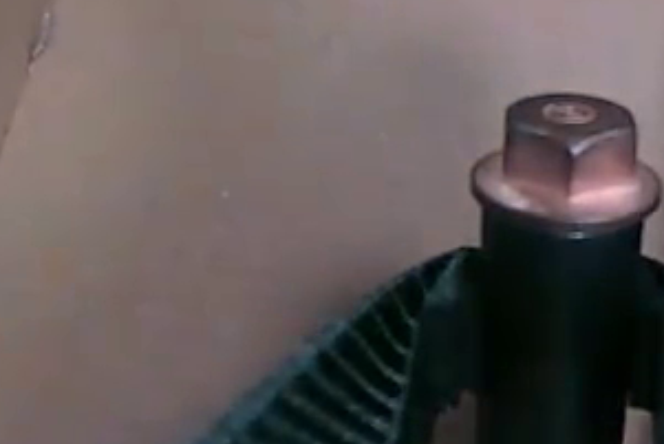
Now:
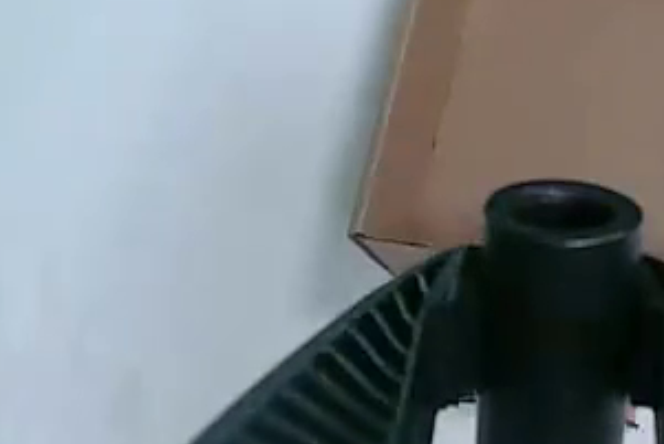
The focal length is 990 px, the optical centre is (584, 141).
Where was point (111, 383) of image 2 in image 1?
out of view
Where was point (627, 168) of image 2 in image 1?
hidden
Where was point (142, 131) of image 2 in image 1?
out of view
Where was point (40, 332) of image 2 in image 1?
out of view
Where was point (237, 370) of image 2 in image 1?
out of view
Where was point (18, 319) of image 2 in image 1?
out of view
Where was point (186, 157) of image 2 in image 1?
out of view
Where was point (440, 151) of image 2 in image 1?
out of view
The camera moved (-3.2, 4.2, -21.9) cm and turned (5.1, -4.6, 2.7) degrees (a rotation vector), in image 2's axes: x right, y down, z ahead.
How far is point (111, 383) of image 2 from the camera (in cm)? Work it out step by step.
Same point in image 1: out of view, so can't triangulate
Estimated depth ≈ 37.3 cm
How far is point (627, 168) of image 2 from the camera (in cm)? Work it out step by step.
Same point in image 1: hidden, so can't triangulate
Estimated depth ≈ 37.2 cm
